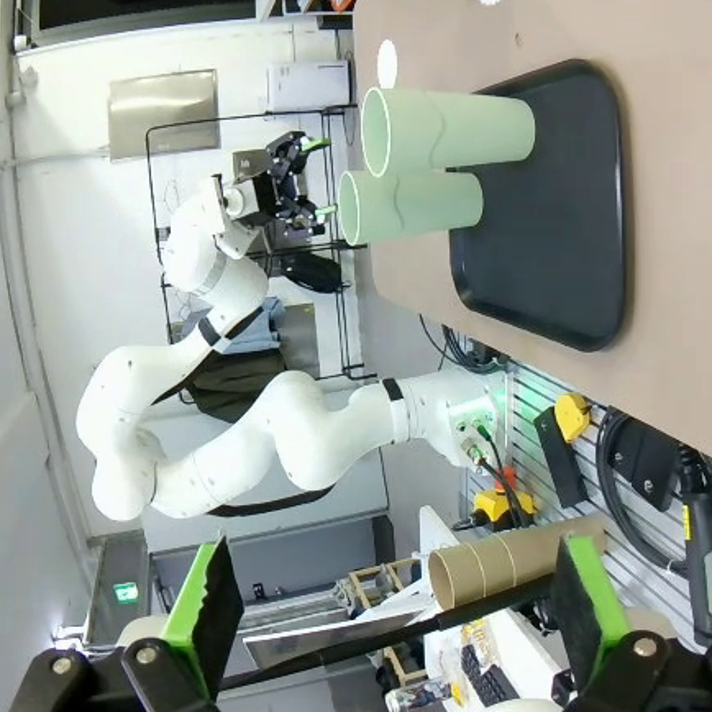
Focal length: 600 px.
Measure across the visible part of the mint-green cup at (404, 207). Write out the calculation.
Real span ≈ 17.2 cm
Edge pixels: (338, 207), (483, 207)
Apparent span = 483 − 338 = 145 px
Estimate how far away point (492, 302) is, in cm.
70.4
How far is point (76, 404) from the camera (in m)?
4.17
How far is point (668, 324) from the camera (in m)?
0.43
